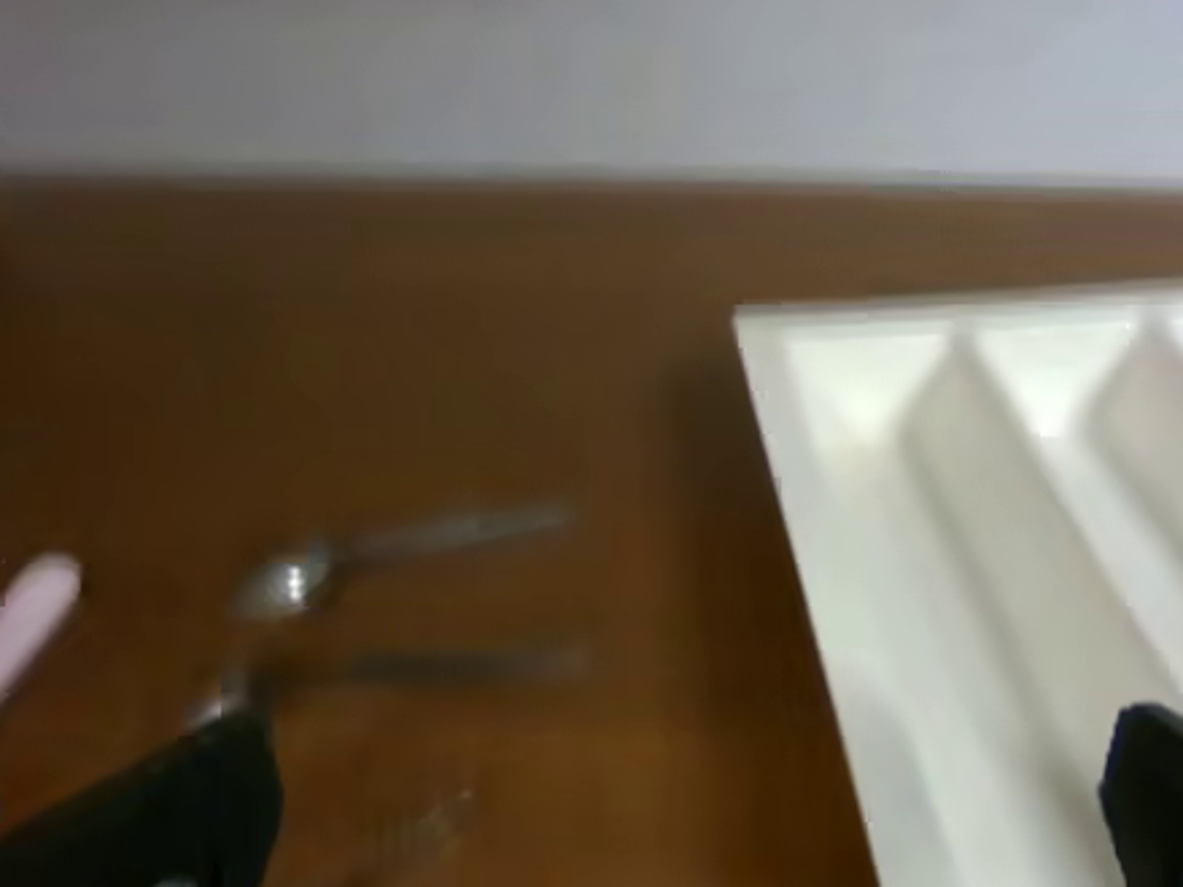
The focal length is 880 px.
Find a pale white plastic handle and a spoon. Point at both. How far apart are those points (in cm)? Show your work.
Pale white plastic handle: at (39, 597), depth ≈ 30.4 cm
Spoon: at (292, 583), depth ≈ 30.8 cm
Difference across the image ≈ 8.8 cm
Depth difference = 30.8 - 30.4 = 0.4 cm
Distance = √(difference across the image² + depth difference²) = √(8.8² + 0.4²) = 8.8 cm
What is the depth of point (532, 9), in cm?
54.2
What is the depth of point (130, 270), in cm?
50.6
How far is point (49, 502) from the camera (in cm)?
35.2
